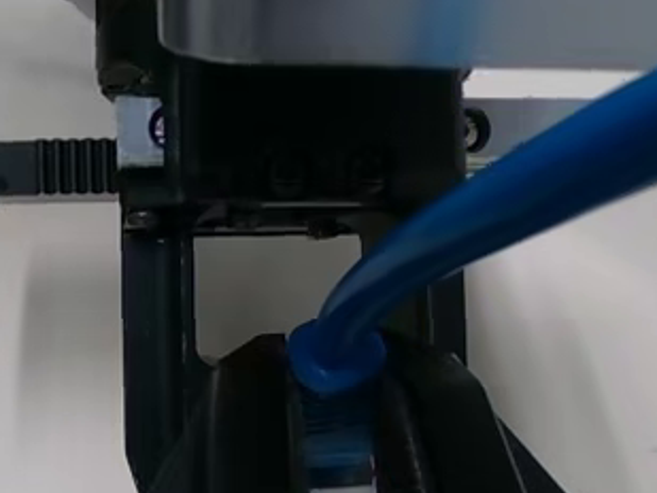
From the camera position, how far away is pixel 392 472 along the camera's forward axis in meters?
0.075

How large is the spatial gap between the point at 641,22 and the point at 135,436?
0.263 feet

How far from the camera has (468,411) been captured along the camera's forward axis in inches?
3.03

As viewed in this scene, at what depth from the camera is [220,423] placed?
0.075m

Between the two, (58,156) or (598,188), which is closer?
(598,188)

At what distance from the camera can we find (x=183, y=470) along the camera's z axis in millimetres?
72

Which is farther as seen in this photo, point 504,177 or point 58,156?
point 58,156

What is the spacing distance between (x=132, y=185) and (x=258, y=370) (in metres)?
0.040

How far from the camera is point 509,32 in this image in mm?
73

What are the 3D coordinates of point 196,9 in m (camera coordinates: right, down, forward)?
(-0.011, -0.020, 0.070)

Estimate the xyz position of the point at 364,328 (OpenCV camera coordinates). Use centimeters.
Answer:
(0.3, 0.7, 7.6)

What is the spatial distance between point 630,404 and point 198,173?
12.8 centimetres

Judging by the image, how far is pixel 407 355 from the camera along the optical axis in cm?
8.5

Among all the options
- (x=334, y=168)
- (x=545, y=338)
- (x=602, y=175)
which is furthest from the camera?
(x=545, y=338)

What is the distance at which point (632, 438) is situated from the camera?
0.186m

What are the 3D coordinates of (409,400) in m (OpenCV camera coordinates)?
(0.007, 0.014, 0.078)

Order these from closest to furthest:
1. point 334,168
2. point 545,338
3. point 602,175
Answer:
1. point 602,175
2. point 334,168
3. point 545,338

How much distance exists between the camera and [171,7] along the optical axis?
0.234ft

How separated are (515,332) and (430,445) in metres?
0.129

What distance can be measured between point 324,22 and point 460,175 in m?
0.047

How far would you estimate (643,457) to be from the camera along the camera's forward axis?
18.4 centimetres

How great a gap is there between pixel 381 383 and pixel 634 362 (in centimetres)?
13.3

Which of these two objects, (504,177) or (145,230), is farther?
(145,230)
